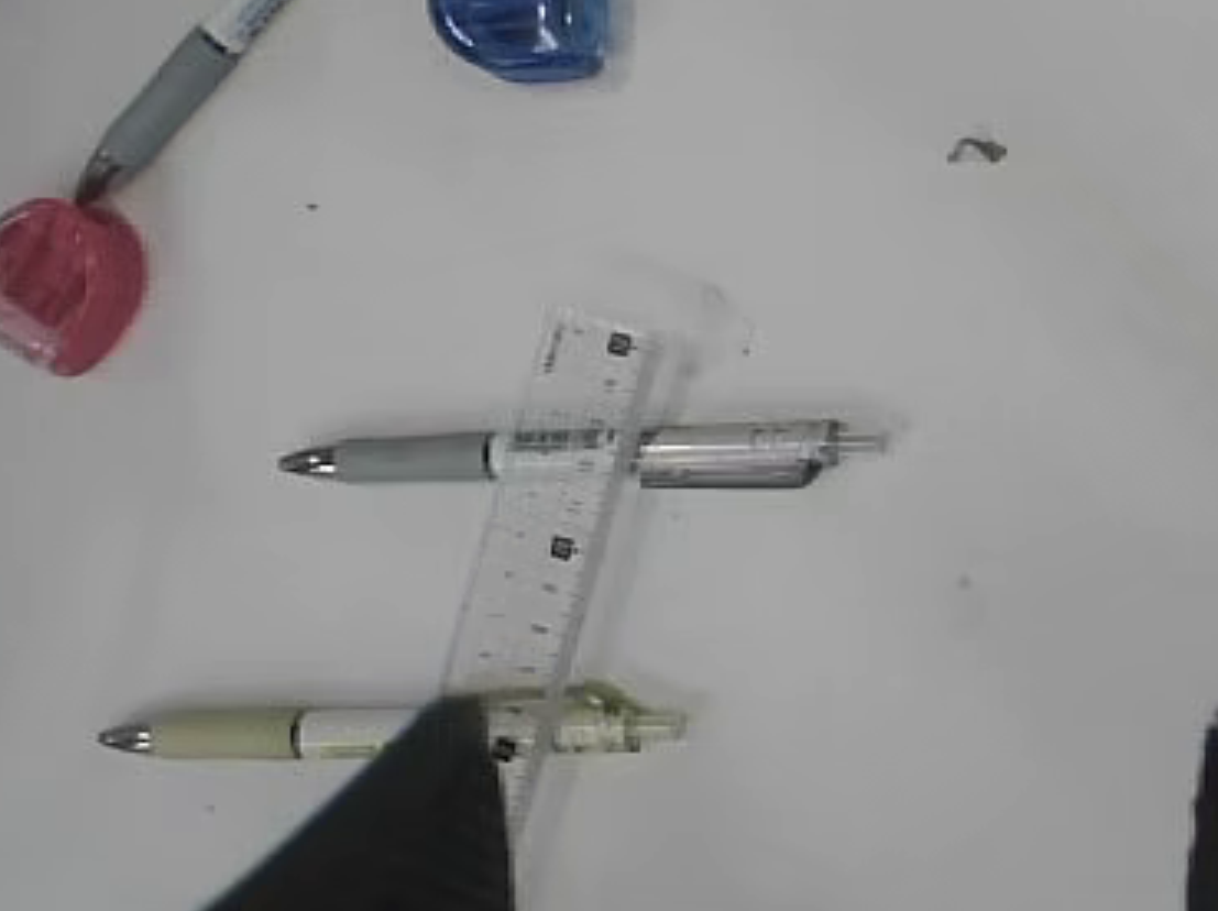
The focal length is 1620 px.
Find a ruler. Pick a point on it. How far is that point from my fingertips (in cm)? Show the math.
Where the fingertips would meet: pixel (838, 738), depth ≈ 12.1 cm
Ruler: pixel (589, 387), depth ≈ 38.4 cm
Forward = object depth - fingertip depth = 38.4 - 12.1 = 26.3 cm
Right of the fingertips ≈ -6.2 cm
Down from the fingertips ≈ -2.8 cm
Distance = √(forward² + right² + down²) = √(26.3² + (-6.2)² + (-2.8)²) = 27.2 cm
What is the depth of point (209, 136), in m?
0.413
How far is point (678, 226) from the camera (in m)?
0.391
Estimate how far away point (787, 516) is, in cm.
38.6
